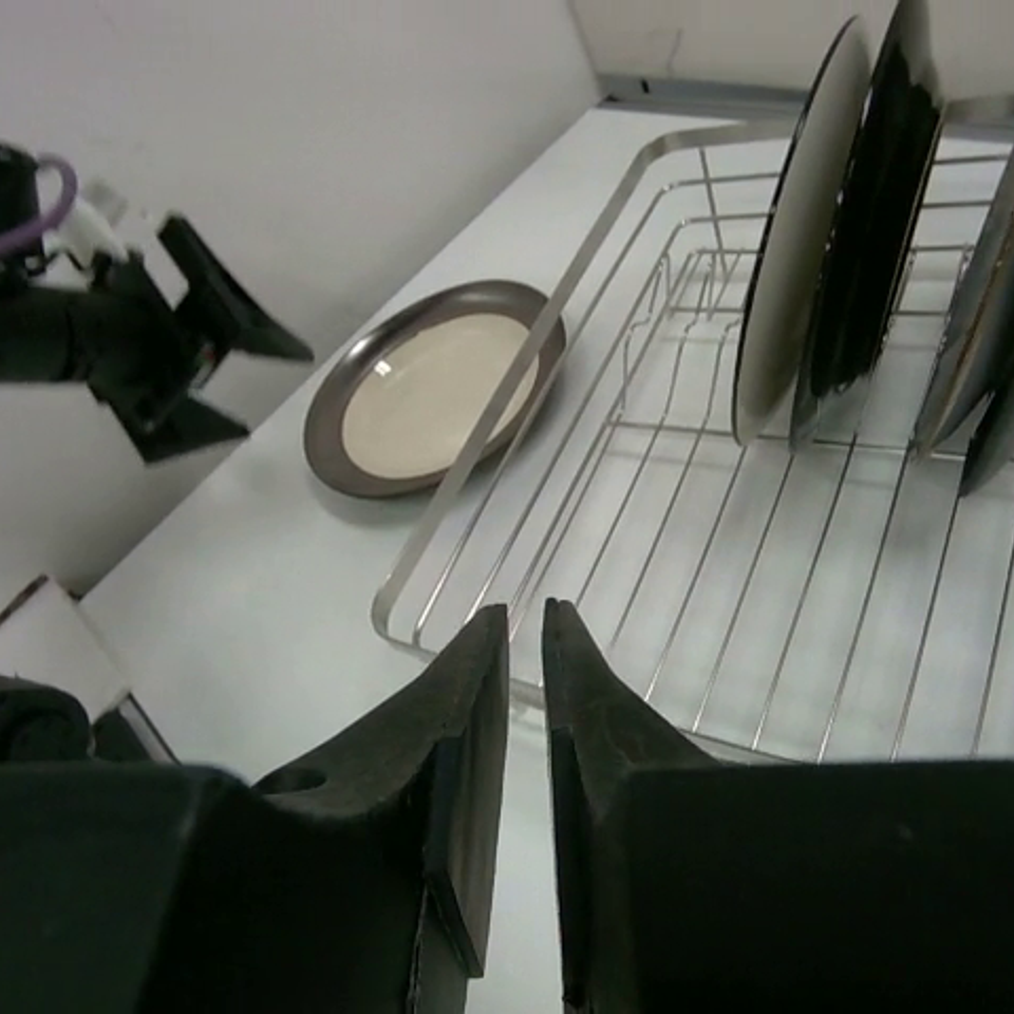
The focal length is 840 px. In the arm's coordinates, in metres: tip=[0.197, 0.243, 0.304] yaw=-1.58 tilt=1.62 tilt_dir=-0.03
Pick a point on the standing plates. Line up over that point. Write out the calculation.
Standing plates: at (805, 233)
Where the gripper would land: (799, 989)
Offset right in the picture: about 0.085 m
Offset up in the picture: about 0.238 m
Picture right, in the arm's axes = (cos(yaw), sin(yaw)) = (cos(-1.58), sin(-1.58)) = (-0.009, -1.000)
Picture up, in the arm's axes = (-sin(yaw), cos(yaw)) = (1.000, -0.009)
Move = offset right * picture right + offset up * picture up = 0.085 * (-0.009, -1.000) + 0.238 * (1.000, -0.009) = (0.237, -0.087) m
Goal = tip + move = (0.197, 0.243) + (0.237, -0.087) = (0.434, 0.156) m
Length of the move = sqrt(0.237^2 + (-0.087)^2) = 0.252 m
Lined up before the move (within 0.02 m)? 0.252 >= 0.02, so no
